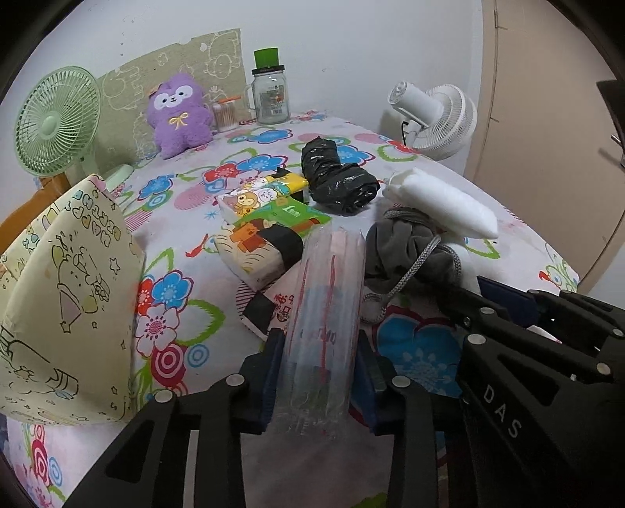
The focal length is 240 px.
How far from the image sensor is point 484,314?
0.081 m

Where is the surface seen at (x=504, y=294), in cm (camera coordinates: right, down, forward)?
(10.7, 1.2, 10.4)

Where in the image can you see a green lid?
(266, 58)

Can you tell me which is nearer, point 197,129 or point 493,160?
point 197,129

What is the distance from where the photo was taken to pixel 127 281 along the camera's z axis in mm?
143

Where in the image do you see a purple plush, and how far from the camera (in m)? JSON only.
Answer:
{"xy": [180, 113], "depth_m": 0.353}

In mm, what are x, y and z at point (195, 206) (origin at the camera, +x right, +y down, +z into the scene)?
(-132, -75, 236)

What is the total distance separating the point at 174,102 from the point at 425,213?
1.723 ft

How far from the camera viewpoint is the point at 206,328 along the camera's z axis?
0.137m

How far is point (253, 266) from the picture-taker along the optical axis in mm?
140

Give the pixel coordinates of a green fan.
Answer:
[55, 121]

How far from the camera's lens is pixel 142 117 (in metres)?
0.384

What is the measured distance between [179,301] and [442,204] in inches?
7.08

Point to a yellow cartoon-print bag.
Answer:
[66,293]

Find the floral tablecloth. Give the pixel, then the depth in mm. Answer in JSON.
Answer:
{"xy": [176, 219], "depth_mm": 222}

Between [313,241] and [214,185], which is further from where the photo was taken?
[214,185]

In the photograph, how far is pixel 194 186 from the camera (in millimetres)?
270

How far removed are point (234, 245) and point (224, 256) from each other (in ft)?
0.046

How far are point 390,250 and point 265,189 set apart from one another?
11.8 cm

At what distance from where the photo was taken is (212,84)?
0.419 metres

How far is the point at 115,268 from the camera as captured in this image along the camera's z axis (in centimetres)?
12.7

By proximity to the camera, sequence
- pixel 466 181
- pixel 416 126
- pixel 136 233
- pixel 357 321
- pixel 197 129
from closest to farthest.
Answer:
pixel 357 321, pixel 136 233, pixel 466 181, pixel 197 129, pixel 416 126
